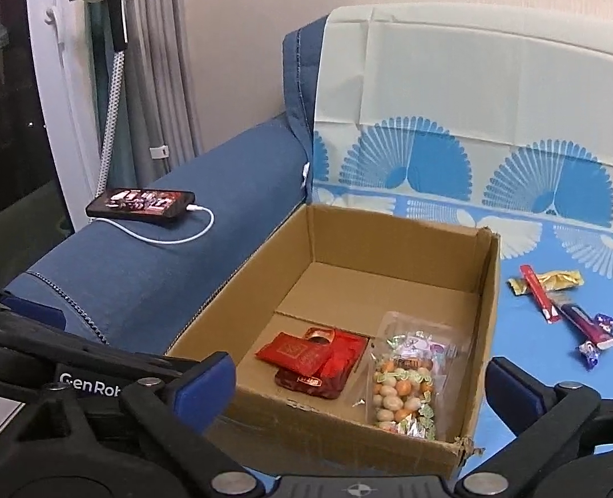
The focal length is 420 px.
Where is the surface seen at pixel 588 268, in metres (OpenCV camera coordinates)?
(0.481, 0.032, 0.618)

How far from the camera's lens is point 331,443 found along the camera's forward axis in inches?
12.69

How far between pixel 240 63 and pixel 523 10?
75.4cm

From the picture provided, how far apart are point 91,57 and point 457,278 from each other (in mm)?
1007

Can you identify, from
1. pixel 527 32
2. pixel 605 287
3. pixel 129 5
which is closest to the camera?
pixel 605 287

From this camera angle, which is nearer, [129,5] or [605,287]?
[605,287]

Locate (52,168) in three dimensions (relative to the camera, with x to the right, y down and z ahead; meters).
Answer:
(-0.777, -0.243, 1.114)

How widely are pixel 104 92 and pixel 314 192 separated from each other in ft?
1.975

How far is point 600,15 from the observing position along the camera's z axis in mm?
646

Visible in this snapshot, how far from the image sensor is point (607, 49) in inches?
22.97

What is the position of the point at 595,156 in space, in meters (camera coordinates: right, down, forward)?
(0.539, -0.182, 0.661)

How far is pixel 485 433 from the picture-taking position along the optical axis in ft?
1.326

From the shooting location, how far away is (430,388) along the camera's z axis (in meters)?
0.408

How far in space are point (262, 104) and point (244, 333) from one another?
81.1 centimetres

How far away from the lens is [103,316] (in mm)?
441

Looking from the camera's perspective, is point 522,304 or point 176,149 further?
point 176,149

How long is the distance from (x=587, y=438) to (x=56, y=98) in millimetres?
1336

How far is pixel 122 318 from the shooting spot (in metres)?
0.458

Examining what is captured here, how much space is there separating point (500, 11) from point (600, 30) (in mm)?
200

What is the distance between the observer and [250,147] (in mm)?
802

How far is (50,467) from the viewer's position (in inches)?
2.17

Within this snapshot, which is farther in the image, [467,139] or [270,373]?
[467,139]

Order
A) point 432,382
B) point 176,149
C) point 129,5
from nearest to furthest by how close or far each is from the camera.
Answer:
point 432,382 < point 129,5 < point 176,149
